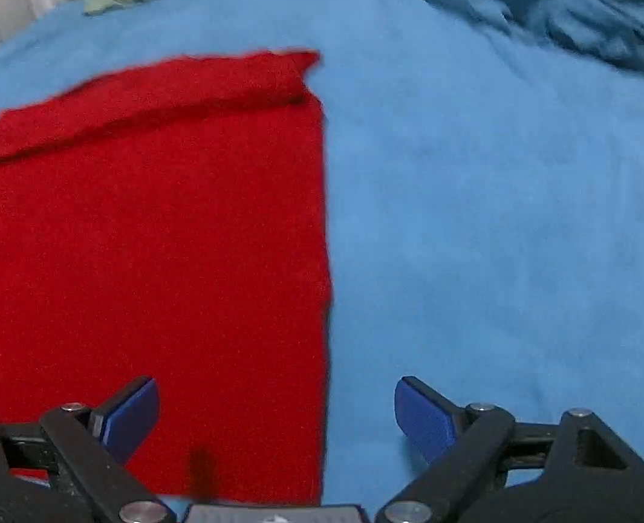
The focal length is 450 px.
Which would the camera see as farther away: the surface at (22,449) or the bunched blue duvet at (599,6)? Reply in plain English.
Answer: The bunched blue duvet at (599,6), it's more distant.
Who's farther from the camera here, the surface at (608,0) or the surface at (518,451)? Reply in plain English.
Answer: The surface at (608,0) is further away.
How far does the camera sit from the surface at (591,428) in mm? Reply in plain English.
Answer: Maybe 79 mm.
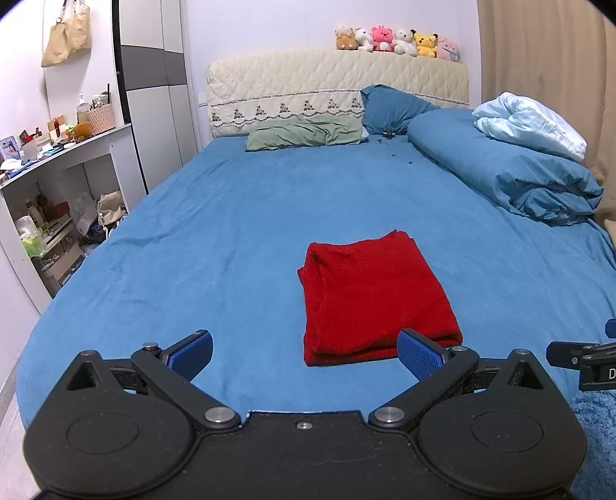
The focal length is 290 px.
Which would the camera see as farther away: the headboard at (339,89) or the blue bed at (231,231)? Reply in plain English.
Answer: The headboard, it's more distant.
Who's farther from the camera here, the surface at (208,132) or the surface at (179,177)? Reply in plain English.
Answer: The surface at (208,132) is further away.
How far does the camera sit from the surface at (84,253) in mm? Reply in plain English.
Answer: Maybe 1029 mm.
